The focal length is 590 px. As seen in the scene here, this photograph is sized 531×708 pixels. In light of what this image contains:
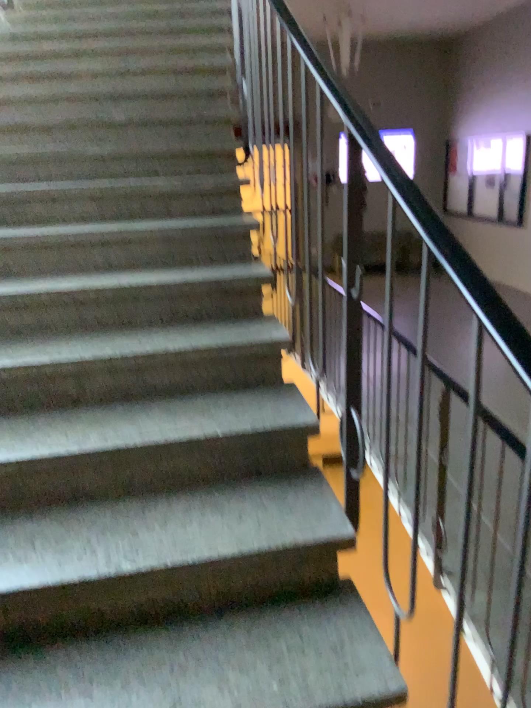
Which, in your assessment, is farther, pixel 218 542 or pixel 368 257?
pixel 218 542

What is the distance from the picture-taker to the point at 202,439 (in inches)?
63.6

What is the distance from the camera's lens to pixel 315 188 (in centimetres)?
153

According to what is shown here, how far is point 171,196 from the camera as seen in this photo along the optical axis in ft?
8.69

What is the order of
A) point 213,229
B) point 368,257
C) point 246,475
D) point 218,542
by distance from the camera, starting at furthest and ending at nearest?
point 213,229
point 246,475
point 218,542
point 368,257

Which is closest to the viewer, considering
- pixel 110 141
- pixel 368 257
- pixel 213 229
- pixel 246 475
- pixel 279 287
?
pixel 368 257

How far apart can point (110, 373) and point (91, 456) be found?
0.31m

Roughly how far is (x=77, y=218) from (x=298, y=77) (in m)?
1.25

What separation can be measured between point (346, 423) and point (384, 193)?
0.54m

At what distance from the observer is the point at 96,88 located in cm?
337

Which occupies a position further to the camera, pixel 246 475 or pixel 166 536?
pixel 246 475

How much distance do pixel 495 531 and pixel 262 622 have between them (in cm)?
104

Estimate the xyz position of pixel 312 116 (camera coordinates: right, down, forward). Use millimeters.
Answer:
(124, -593, 1510)

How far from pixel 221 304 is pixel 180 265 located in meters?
0.29

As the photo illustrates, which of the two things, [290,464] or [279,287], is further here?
[279,287]

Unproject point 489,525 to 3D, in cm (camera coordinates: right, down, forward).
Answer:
(79, 63, 207)

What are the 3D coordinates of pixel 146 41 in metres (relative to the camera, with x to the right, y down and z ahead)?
(-0.80, -2.07, 3.97)

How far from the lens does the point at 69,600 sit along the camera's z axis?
127cm

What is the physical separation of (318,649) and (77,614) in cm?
53

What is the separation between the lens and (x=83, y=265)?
229cm

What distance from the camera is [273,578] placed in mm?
1414

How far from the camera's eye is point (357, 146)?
127 centimetres

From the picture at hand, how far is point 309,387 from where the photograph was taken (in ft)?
5.72
